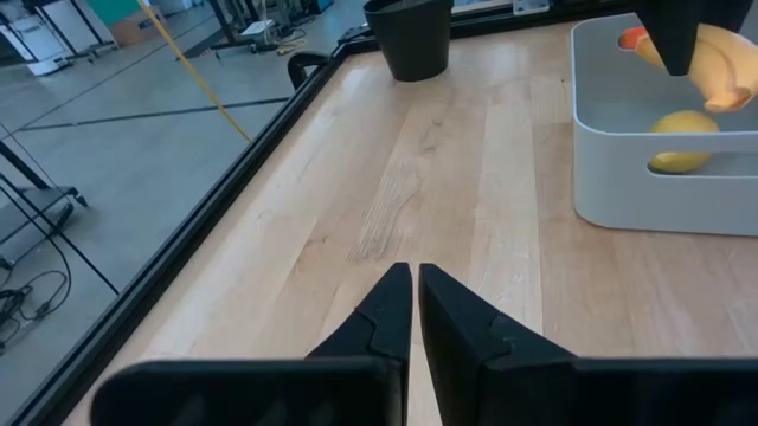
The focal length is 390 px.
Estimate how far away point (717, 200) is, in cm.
22.4
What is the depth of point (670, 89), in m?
0.345
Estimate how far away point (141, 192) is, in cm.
217.6
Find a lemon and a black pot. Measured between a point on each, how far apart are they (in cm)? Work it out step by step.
Lemon: at (685, 122), depth: about 27.4 cm
Black pot: at (409, 23), depth: about 47.2 cm
Offset in the image plane: about 25.2 cm
Depth offset = 47.2 - 27.4 = 19.8 cm
Total distance = sqrt(offset in the image plane^2 + depth offset^2) = sqrt(25.2^2 + 19.8^2) = 32.0 cm
